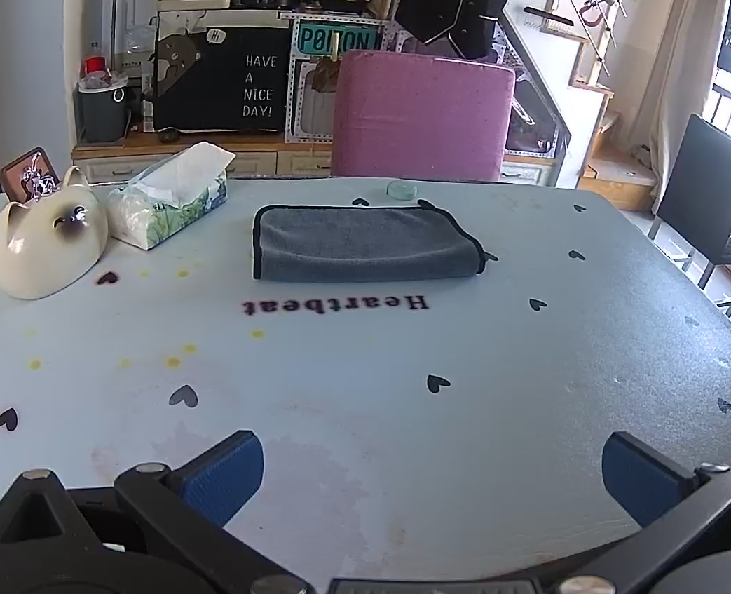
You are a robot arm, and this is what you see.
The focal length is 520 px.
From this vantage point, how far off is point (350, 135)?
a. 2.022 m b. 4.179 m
a
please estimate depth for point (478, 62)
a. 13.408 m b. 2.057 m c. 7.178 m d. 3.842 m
b
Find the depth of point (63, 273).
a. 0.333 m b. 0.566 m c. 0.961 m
b
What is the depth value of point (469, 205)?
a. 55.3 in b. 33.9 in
b
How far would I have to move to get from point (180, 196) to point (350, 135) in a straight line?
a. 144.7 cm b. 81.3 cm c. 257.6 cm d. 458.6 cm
a
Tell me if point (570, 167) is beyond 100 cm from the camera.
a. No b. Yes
b
